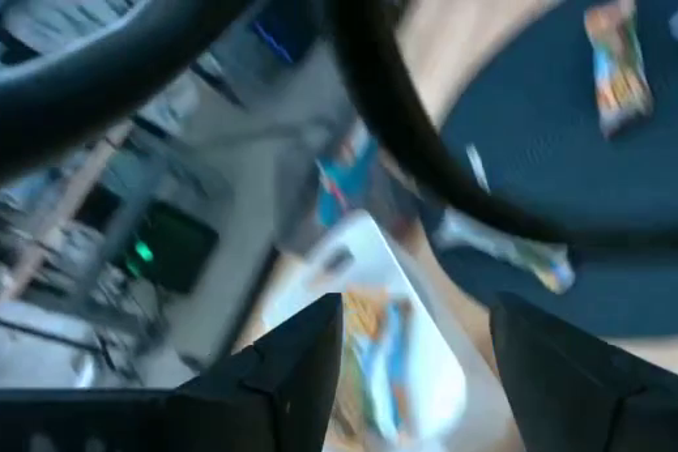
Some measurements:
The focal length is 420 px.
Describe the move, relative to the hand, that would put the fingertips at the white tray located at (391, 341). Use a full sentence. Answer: For the jaws to reach the white tray located at (391, 341), they need to travel 0.2 cm left, 13.8 cm down and 19.5 cm forward.
